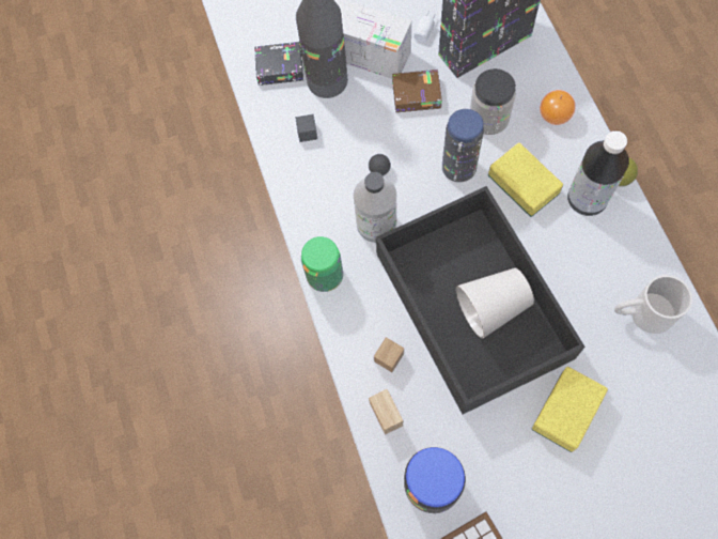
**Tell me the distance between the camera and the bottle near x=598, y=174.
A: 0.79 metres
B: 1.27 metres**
B

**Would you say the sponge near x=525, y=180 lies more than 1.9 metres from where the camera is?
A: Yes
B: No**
B

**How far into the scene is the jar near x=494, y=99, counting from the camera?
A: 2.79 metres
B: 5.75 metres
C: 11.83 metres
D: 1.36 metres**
D

